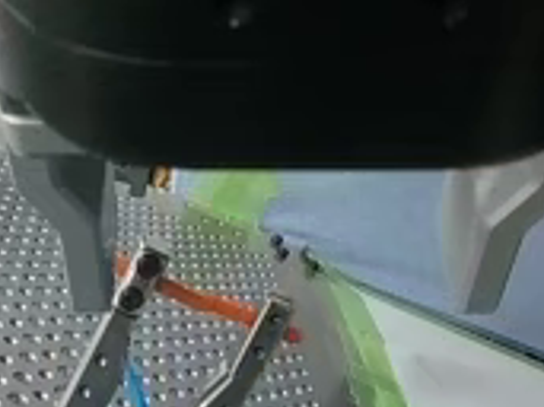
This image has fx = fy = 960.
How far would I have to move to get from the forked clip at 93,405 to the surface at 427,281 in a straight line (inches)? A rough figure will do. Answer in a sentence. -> The distance from the forked clip at 93,405 to the surface at 427,281 is 31 in.
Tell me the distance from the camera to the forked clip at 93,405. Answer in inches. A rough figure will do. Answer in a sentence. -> Looking through the camera, the forked clip at 93,405 is about 7 in away.
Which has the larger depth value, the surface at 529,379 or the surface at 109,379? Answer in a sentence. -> Seen from the camera, of the surface at 529,379 and the surface at 109,379 the further one is the surface at 529,379.
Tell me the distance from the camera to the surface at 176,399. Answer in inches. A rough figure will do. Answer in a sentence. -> The distance from the camera to the surface at 176,399 comes out to 19 in.
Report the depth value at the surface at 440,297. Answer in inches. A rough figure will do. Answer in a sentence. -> The image puts the surface at 440,297 at a depth of 36 in.
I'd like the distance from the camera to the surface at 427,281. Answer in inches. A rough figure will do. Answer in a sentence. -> The range from the camera to the surface at 427,281 is 37 in.
